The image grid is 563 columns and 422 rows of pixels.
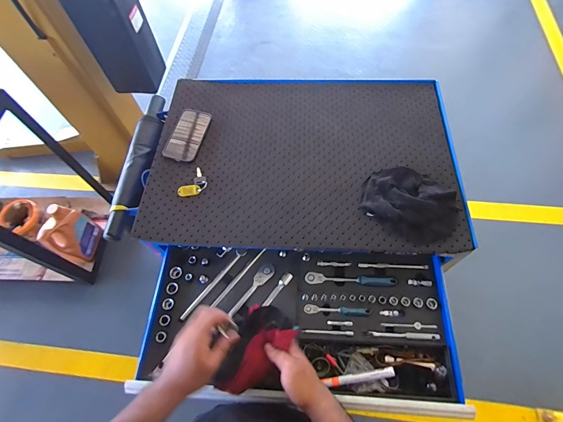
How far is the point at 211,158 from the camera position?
2.430ft

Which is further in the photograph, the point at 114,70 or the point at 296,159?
the point at 114,70

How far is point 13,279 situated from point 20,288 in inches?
3.07

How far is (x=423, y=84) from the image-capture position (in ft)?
2.715

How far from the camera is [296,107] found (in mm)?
809

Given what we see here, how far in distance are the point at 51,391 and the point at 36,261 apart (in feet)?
2.085

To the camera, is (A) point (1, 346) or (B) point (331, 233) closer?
(B) point (331, 233)

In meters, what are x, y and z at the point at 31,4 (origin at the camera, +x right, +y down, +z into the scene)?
(-0.826, -0.682, 1.052)

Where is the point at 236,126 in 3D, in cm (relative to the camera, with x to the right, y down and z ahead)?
(-11.1, -20.8, 78.6)

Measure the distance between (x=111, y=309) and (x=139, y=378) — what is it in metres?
1.247

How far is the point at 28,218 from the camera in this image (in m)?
1.638

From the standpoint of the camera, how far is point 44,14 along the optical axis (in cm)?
108.9

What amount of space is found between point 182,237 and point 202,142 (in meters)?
0.243

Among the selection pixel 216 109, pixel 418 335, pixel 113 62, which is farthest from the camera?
pixel 113 62

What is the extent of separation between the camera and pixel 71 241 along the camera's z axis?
156.0 centimetres

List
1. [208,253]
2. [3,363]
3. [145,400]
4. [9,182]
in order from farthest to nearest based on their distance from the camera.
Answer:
[9,182] > [3,363] > [208,253] > [145,400]

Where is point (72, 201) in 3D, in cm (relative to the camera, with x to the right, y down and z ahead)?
(-119.0, -5.4, 181.6)

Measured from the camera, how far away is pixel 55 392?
1.416 meters

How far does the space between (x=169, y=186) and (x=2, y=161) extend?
7.328 ft

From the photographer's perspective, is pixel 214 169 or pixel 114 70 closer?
pixel 214 169

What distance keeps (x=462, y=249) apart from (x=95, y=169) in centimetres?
195.7

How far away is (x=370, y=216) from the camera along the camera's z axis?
0.648 meters

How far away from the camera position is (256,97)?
32.85 inches
